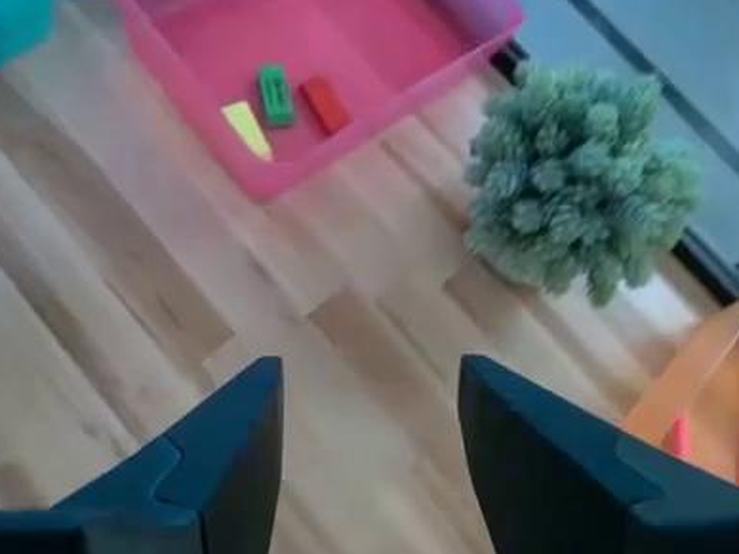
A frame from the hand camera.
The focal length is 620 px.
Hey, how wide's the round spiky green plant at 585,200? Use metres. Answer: About 0.137 metres across.
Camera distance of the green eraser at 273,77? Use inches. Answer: The green eraser at 273,77 sits about 18.2 inches away.
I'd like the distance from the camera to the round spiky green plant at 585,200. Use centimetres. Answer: It's about 36.0 centimetres away.
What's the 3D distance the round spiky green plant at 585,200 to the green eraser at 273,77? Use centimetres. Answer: I'd say 24.1 centimetres.
